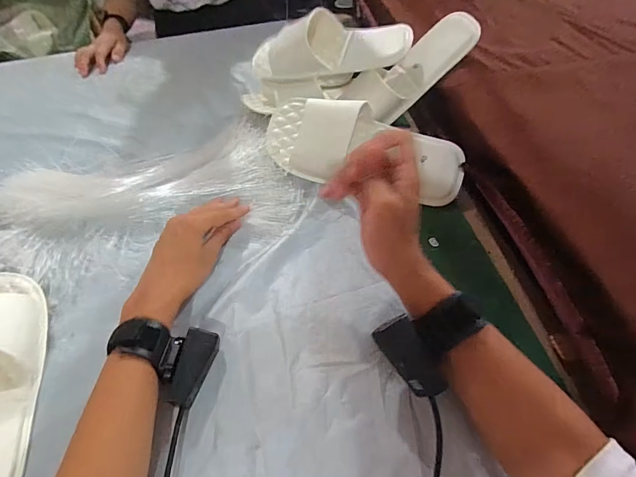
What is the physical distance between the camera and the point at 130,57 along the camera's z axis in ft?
2.60

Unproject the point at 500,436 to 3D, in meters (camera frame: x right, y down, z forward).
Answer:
(0.145, 0.157, 0.290)

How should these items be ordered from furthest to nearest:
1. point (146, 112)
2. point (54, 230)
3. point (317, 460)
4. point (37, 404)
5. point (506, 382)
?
point (146, 112), point (54, 230), point (37, 404), point (317, 460), point (506, 382)

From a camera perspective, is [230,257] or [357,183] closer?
[357,183]

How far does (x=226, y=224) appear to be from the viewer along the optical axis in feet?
1.47

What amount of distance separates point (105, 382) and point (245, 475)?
14.3 cm

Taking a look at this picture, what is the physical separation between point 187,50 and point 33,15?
796mm

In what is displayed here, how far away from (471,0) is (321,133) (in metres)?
0.39

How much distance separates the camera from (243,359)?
0.37 meters

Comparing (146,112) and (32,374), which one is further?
(146,112)

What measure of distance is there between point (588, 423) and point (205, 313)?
1.168 feet

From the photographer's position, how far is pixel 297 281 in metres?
0.43

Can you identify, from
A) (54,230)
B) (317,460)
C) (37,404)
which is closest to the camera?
(317,460)

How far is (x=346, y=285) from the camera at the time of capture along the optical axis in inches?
16.60

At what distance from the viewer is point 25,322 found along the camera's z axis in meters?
0.39

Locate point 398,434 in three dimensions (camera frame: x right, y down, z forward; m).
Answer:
(0.072, 0.176, 0.327)

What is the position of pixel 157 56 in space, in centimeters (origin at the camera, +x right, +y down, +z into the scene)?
(-34.7, -39.3, 78.6)

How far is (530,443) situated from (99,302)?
44.8 cm

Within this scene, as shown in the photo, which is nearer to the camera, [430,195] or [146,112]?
[430,195]

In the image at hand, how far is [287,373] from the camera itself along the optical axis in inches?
14.27

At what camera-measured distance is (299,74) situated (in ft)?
1.85

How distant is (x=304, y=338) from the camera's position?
385mm

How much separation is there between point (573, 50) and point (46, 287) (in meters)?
0.74
